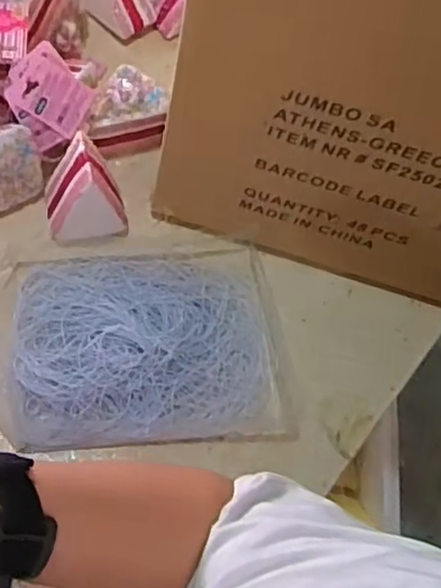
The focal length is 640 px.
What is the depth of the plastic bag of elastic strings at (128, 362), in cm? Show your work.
Edge pixels: (0, 358), (283, 339)
Physical size ≈ 22.6 cm
Apparent size = √((283 − 0)² + (358 − 339)²) = 284 px
Depth = focal length × physical size ÷ apparent size = 640 × 22.6 ÷ 284 = 50.9 cm
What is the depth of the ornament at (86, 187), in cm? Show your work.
Edge pixels: (82, 131), (82, 241)
Physical size ≈ 9.1 cm
Apparent size = 241 − 131 = 110 px
Depth = focal length × physical size ÷ apparent size = 640 × 9.1 ÷ 110 = 52.9 cm
